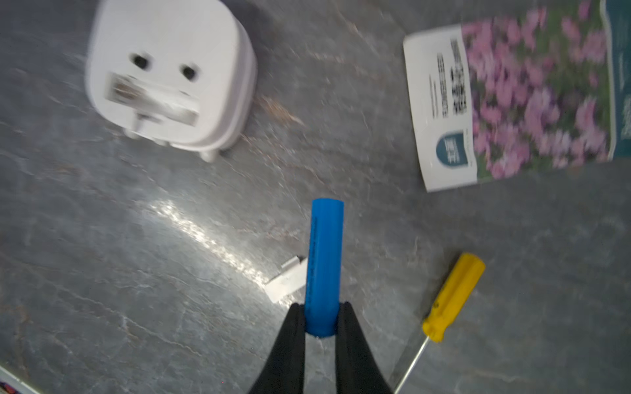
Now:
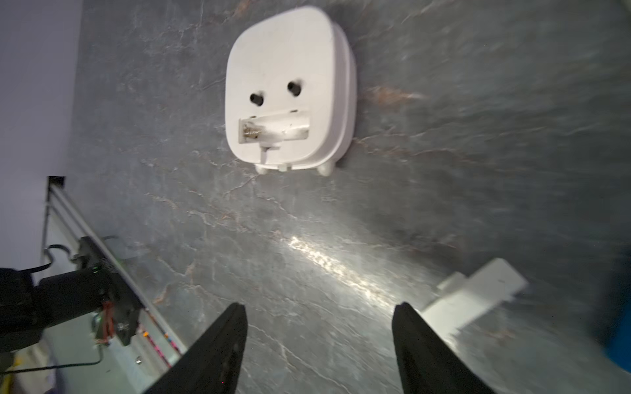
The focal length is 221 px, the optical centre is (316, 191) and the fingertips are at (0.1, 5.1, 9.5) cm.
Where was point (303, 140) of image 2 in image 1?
[189, 126]
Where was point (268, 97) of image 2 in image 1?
[156, 66]
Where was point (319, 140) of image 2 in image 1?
[206, 130]
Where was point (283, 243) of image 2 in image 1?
[145, 214]
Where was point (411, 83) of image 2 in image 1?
[296, 108]
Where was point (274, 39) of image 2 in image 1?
[176, 10]
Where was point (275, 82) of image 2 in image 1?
[167, 56]
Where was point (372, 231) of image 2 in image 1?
[241, 218]
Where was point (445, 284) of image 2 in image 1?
[286, 264]
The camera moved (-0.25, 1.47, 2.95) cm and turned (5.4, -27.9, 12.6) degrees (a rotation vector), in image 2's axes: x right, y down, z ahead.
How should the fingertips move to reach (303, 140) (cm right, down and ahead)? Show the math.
Match in image 1: (189, 126)
Lens distortion: small
Corrected for the turn = (189, 126) rotated by (-5.4, 27.9, -12.6) degrees = (302, 169)
Shift in y = 169 − 140 = 29 px
Pixels from centre = 169 − 191 = -22 px
Depth = (focal length × move down − pixels from centre × move ahead) / shift = (221 × 1.47 − (-22) × 2.95) / 29 = (324.87 − (-64.9)) / 29 = 389.77 / 29 = 13.4 cm
Right of the camera ≈ -0.8 cm
Down from the camera ≈ -2.9 cm
Offset = (right, down, depth) − fingertips = (-0.8, -2.9, 13.4) − (0.1, 5.1, 9.5) = (-0.9, -8.0, 3.9) cm
Would closing now pinch that exact spot? no
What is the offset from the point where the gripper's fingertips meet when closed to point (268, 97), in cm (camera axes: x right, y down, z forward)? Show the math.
Match in image 1: (156, 66)
Lens distortion: small
Corrected for the turn = (156, 66) rotated by (-5.4, 27.9, -12.6) degrees = (272, 132)
Shift in y = 132 − 97 = 35 px
Pixels from centre = 132 − 191 = -59 px
Depth = (focal length × move down − pixels from centre × move ahead) / shift = (221 × 1.47 − (-59) × 2.95) / 35 = (324.87 − (-174.05)) / 35 = 498.92 / 35 = 14.3 cm
Right of the camera ≈ -3.1 cm
Down from the camera ≈ -5.7 cm
Offset = (right, down, depth) − fingertips = (-3.1, -5.7, 14.3) − (0.1, 5.1, 9.5) = (-3.2, -10.8, 4.8) cm
Would closing now pinch that exact spot? no
